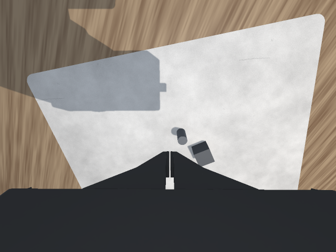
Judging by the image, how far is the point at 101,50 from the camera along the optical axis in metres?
0.209

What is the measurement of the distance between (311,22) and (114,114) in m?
0.288

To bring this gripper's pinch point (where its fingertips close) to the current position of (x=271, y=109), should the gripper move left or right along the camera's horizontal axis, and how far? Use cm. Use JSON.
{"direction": "right", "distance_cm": 15.6}

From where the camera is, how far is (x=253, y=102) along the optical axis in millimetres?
236

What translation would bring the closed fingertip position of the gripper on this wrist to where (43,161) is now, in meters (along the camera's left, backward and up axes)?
(0.218, -0.156, -0.039)

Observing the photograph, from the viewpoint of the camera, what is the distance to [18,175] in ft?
0.941

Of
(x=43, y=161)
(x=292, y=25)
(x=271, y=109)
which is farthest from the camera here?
(x=43, y=161)

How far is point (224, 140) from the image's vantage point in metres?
0.260

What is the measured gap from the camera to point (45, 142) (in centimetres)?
26.1

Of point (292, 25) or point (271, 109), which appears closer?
point (292, 25)

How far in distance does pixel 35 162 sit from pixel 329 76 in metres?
0.481

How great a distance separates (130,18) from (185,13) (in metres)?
0.068

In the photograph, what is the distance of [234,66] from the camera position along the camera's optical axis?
0.216 m

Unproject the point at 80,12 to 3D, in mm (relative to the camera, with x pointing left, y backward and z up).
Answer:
(106, -193, 138)

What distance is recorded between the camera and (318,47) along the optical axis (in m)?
0.208

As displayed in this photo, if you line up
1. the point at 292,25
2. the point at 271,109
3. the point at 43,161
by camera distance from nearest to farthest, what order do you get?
the point at 292,25, the point at 271,109, the point at 43,161

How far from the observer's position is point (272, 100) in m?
0.235

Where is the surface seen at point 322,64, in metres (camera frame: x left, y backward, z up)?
(-0.212, -0.216, 0.084)

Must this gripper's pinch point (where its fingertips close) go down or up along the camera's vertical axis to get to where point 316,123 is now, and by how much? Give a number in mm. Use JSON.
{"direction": "up", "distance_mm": 27}

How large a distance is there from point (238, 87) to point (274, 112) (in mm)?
72

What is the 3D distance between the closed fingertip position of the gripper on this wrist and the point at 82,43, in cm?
19.3

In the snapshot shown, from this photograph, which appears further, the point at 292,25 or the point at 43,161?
the point at 43,161

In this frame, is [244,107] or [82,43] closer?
[82,43]

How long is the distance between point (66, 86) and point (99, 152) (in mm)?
113

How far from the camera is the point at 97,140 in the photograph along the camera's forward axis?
26.0 cm

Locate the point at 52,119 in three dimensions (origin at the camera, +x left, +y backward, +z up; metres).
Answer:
(0.179, -0.245, 0.010)

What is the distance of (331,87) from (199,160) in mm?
217
